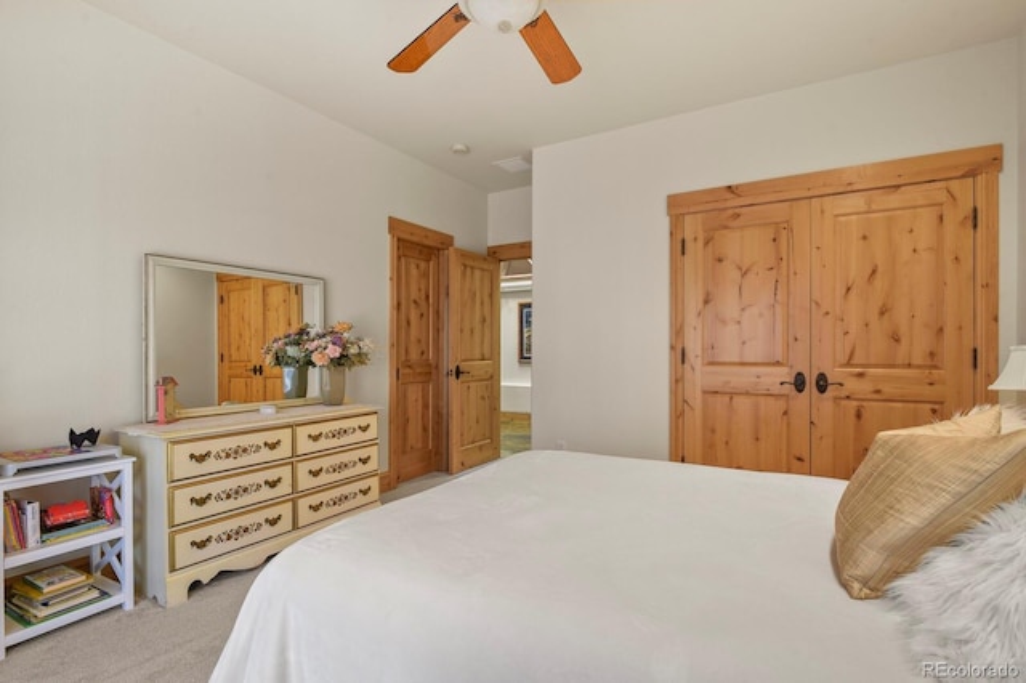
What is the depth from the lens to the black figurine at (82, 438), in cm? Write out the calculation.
Opposite edges: (68, 438), (99, 436)
Physical size across the view ≈ 14.0 cm
Size in the image = √((99 - 68)² + (438 - 436)²) = 31 px
Focal length ≈ 510 px
Depth = focal length × physical size / size in the image = 510 × 14.0 / 31 = 230.3 cm
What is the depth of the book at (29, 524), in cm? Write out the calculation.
Opposite edges: (27, 500), (30, 548)
Physical size across the view ≈ 19.2 cm
Size in the image = √((30 - 27)² + (548 - 500)²) = 48 px
Depth = focal length × physical size / size in the image = 510 × 19.2 / 48 = 204.0 cm
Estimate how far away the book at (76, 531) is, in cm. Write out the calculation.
Opposite edges: (41, 542), (110, 523)
Physical size across the view ≈ 30.1 cm
Size in the image = √((110 - 41)² + (542 - 523)²) = 72 px
Depth = focal length × physical size / size in the image = 510 × 30.1 / 72 = 213.2 cm
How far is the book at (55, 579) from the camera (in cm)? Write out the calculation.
Opposite edges: (29, 589), (85, 572)
Physical size across the view ≈ 25.2 cm
Size in the image = √((85 - 29)² + (589 - 572)²) = 59 px
Depth = focal length × physical size / size in the image = 510 × 25.2 / 59 = 217.8 cm
